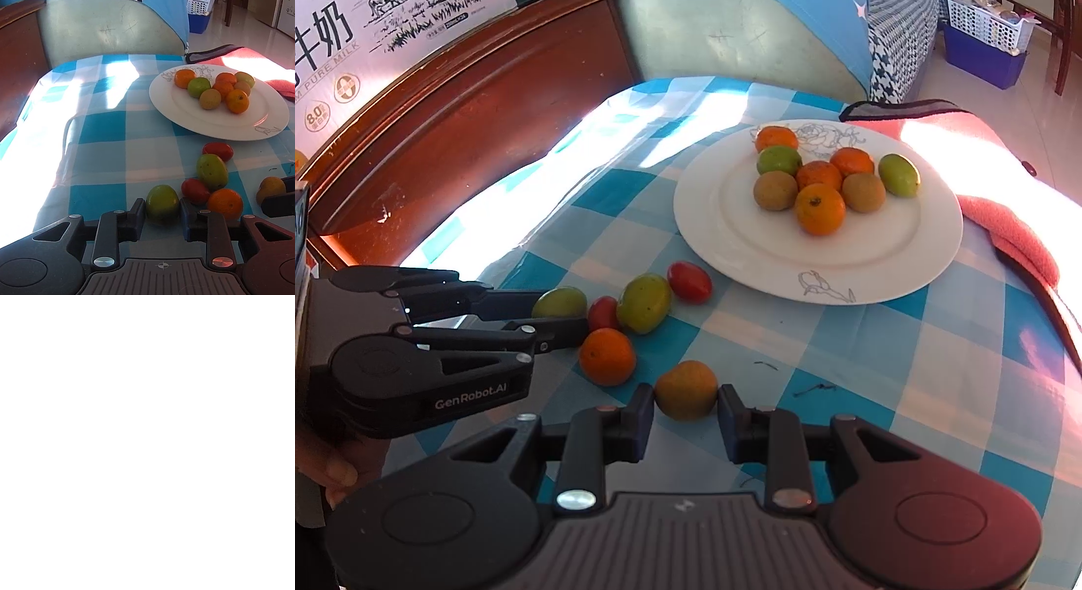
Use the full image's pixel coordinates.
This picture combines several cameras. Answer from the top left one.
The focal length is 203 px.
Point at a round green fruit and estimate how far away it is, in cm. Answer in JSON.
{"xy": [162, 203], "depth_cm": 14.2}
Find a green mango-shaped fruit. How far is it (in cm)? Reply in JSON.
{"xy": [212, 171], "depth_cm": 17.4}
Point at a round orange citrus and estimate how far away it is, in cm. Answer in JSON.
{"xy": [225, 203], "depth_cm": 15.1}
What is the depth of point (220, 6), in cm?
261.6
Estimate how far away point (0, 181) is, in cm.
18.5
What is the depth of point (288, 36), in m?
2.087
